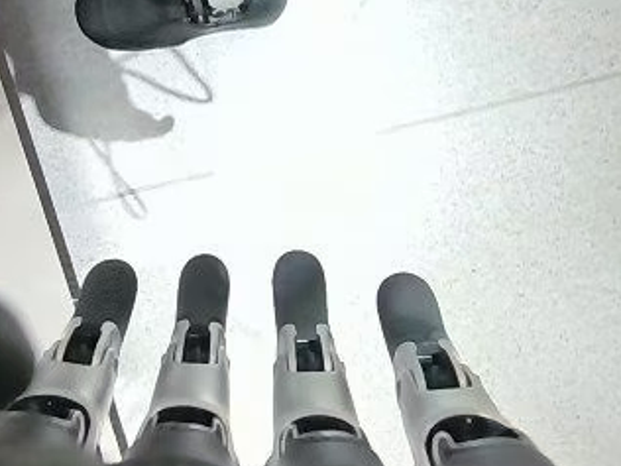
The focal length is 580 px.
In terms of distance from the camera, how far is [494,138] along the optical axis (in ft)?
1.867

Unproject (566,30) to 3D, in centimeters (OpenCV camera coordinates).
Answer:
(21.2, -17.0, 56.3)

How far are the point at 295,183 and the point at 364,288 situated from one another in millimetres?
121

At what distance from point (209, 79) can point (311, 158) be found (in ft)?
0.379

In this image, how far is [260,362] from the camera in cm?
57.4

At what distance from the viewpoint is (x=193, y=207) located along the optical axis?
0.538 m

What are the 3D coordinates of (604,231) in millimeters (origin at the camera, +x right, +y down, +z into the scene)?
(262, 1, 596)

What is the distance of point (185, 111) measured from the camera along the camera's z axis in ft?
1.716

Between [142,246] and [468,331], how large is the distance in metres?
0.326

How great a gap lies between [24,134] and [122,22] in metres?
0.135

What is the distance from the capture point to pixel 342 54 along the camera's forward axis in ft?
1.763

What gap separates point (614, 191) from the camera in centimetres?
59.1

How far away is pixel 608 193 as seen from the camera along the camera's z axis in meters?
0.590

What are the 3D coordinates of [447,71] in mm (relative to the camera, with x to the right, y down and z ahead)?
(114, -138, 553)

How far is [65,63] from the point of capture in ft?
1.639

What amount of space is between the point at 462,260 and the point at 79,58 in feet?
1.301

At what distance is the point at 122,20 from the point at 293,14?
5.77 inches

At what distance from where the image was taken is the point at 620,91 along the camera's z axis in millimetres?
576
